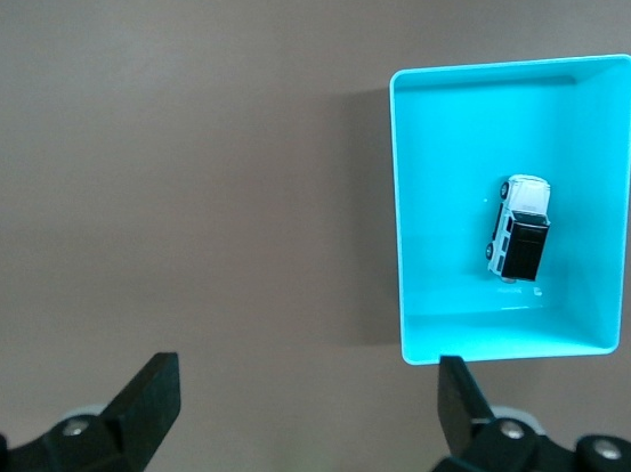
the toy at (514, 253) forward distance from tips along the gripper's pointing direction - 35.7 cm.
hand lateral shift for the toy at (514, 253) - Right: 21.8 cm.
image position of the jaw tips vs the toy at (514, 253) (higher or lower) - Lower.
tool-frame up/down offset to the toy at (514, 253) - Down: 4.0 cm.
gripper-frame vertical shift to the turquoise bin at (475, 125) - Up: 11.2 cm.
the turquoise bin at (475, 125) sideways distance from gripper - Right: 17.7 cm.
